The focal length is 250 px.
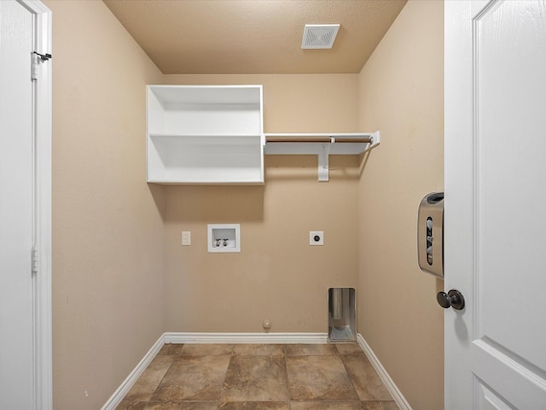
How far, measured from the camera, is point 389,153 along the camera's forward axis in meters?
1.75

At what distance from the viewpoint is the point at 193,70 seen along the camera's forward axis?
2297 mm

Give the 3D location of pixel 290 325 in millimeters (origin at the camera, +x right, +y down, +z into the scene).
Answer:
(164, 1150, 2378)

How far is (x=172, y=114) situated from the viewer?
2304 mm

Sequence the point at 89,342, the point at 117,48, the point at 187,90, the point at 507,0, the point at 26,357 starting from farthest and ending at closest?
the point at 187,90
the point at 117,48
the point at 89,342
the point at 26,357
the point at 507,0

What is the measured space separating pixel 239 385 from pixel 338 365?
2.63 ft

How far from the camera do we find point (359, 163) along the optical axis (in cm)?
235

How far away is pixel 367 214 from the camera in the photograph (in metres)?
2.17

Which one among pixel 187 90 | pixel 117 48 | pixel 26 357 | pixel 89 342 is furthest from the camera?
pixel 187 90

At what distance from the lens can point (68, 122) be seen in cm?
125

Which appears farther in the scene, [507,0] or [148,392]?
[148,392]

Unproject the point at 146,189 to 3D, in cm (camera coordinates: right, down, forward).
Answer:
(-104, -13, 204)

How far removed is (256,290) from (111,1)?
2.37 meters

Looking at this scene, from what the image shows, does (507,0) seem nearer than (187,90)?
Yes

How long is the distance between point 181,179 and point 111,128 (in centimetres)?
72

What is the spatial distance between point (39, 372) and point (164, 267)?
1.32 m

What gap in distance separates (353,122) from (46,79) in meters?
2.20

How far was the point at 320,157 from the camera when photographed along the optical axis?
2325 millimetres

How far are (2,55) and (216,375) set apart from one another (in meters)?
2.17

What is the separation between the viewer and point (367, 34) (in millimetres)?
1801

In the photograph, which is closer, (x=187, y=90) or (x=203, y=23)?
(x=203, y=23)

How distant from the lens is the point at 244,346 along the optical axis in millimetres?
2306

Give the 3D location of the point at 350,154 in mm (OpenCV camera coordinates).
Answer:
(731, -479, 2351)
